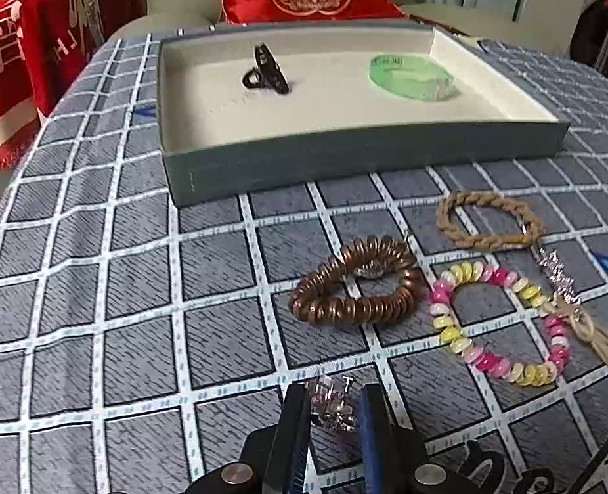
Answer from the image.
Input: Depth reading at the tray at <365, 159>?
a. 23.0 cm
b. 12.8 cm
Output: a.
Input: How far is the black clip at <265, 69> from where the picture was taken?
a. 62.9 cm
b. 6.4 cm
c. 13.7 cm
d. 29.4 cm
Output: d.
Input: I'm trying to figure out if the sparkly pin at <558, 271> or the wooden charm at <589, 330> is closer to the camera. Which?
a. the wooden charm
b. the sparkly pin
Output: a.
